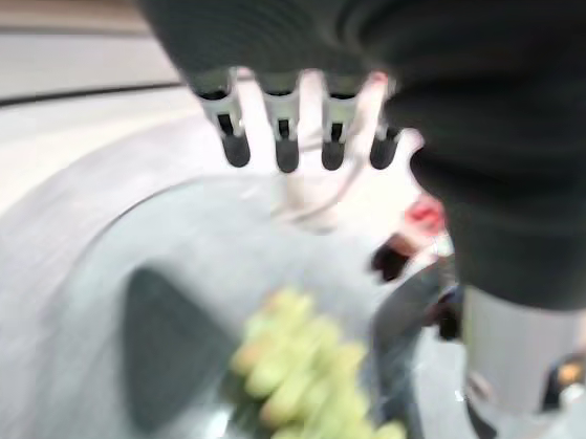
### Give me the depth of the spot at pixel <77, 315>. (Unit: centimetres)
32.0 cm.

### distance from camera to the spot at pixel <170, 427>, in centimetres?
26.9 cm.

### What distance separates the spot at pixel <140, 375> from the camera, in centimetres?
29.5 cm.

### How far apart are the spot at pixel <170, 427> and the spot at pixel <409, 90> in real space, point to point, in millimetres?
310 mm.

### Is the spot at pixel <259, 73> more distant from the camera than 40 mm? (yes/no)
Yes.

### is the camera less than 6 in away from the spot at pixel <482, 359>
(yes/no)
Yes.

